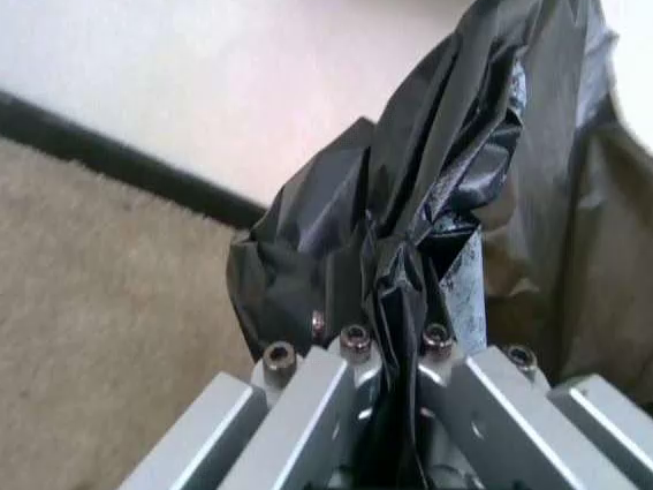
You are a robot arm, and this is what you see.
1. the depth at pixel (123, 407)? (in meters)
0.403 meters.
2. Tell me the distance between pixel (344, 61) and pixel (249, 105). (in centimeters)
12.9 centimeters.
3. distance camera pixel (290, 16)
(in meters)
0.424 meters.
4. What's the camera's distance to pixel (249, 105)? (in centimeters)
48.4 centimeters.
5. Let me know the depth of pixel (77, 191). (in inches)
19.2 inches.
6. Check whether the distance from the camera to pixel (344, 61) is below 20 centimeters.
No.
